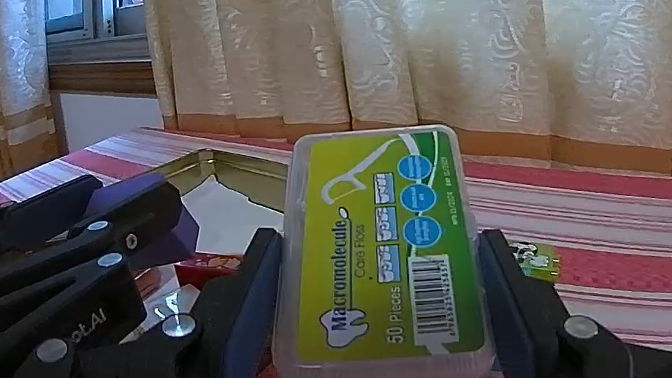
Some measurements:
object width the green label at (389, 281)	4.3 centimeters.
